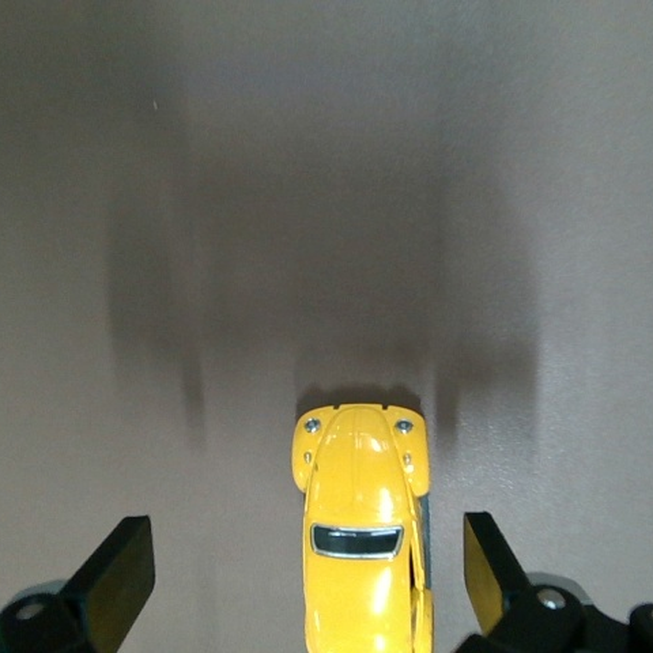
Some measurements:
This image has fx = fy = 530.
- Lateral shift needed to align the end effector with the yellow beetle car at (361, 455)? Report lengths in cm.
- Right by 1.6 cm
